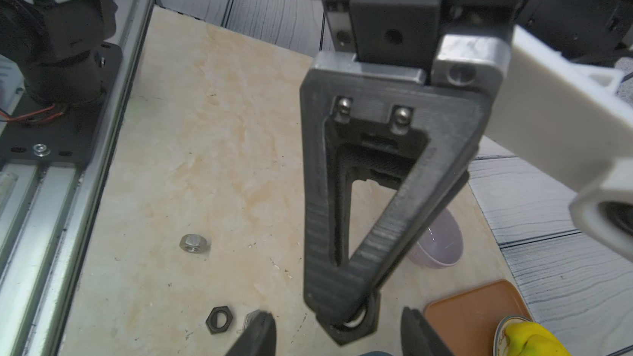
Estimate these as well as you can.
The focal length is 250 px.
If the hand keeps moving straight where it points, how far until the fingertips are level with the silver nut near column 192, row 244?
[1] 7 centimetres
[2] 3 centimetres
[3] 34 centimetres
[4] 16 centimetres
4
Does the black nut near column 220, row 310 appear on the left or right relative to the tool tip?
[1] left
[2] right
1
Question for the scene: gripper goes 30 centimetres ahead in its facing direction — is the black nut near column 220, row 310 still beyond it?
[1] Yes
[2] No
2
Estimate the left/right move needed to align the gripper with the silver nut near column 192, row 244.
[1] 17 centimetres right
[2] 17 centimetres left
2
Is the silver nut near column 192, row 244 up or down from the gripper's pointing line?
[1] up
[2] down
2
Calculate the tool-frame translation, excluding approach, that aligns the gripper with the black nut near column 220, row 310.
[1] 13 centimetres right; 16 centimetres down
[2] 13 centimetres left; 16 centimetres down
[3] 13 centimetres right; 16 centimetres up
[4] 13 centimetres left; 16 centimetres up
2
